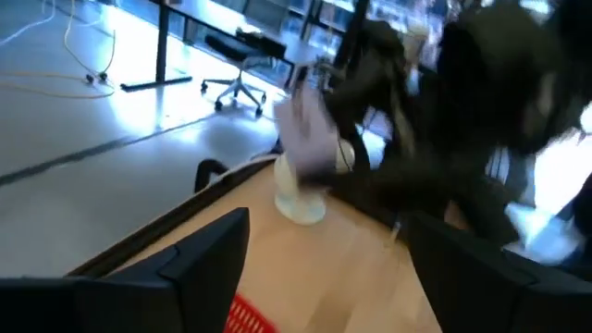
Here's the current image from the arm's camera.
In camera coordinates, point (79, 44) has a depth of 2.84 meters.
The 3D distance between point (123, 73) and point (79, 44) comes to 0.66 meters.
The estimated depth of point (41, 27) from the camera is 2.90 meters.
